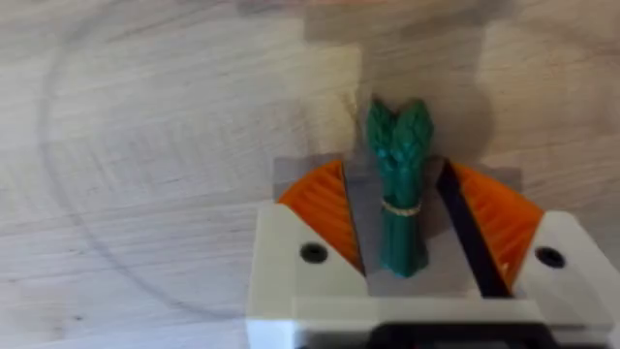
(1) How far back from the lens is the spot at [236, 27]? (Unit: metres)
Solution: 0.157 metres
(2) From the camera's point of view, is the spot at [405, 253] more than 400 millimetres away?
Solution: Nope
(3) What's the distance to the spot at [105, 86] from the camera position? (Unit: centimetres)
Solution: 17.0 centimetres
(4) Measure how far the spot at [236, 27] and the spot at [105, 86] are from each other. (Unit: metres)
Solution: 0.071 metres
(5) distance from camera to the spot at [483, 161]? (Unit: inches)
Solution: 6.8 inches
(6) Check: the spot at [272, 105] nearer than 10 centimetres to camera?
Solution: Nope
